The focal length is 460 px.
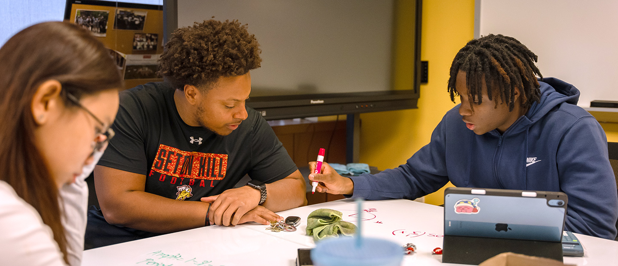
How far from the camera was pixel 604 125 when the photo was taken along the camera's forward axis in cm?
229

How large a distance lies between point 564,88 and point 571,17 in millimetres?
1057

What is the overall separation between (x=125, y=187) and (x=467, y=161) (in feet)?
3.55

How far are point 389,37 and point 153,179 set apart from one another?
5.95 ft

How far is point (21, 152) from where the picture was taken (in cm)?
59

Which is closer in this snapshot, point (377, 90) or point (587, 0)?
point (587, 0)

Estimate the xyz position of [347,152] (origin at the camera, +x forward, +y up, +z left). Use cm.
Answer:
(291, -12, -24)

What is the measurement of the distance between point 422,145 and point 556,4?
1.11 metres

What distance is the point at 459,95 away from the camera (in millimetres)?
1446

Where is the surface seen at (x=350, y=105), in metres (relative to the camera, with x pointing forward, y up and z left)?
(2.61, 0.16, -0.24)

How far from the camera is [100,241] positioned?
4.85ft

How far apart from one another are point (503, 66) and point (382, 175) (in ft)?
1.73

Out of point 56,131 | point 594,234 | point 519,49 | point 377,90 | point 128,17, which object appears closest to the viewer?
point 56,131

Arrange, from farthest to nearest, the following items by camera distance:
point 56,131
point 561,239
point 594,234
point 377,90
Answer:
point 377,90, point 594,234, point 561,239, point 56,131

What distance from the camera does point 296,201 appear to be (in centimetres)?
151

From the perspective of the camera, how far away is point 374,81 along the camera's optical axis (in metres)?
2.75

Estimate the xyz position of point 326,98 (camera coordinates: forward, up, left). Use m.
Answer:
(2.47, 0.19, -0.09)

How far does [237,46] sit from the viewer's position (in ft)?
4.77

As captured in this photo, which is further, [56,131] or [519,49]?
[519,49]

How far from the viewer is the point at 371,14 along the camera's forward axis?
265cm

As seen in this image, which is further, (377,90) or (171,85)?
(377,90)

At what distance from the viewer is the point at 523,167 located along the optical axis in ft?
4.58

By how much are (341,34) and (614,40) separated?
134cm
